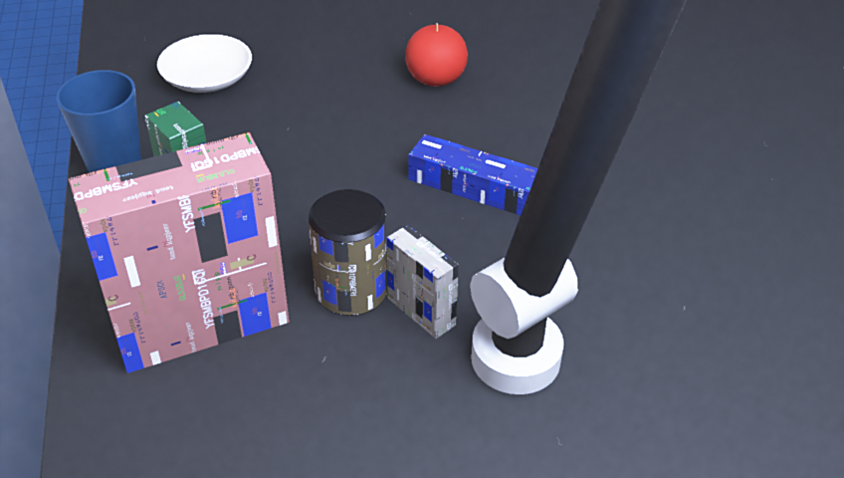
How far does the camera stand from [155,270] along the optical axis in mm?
894

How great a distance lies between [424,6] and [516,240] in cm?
69.4

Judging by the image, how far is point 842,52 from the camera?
136.9cm

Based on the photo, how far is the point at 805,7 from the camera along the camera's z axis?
4.762ft

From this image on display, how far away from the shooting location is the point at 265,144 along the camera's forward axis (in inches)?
47.85

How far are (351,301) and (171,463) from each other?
9.04 inches

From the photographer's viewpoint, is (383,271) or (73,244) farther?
(73,244)

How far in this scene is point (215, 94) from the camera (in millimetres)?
1289

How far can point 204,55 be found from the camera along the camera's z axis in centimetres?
133.7

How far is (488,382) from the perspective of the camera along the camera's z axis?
950 millimetres

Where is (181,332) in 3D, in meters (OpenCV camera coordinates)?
(-0.227, 0.088, 0.957)

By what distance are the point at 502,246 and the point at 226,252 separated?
31.7 cm

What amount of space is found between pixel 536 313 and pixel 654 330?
0.607 feet

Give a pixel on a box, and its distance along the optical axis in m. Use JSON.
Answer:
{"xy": [185, 248], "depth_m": 0.892}

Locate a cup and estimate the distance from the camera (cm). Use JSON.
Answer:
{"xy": [104, 128], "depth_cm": 109.0}

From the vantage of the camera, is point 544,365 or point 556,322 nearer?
point 544,365

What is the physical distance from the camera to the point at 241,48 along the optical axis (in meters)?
1.324

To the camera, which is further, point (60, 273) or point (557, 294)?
point (60, 273)

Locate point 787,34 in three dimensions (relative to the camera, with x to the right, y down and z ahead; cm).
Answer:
(50.4, -28.2, 140.0)
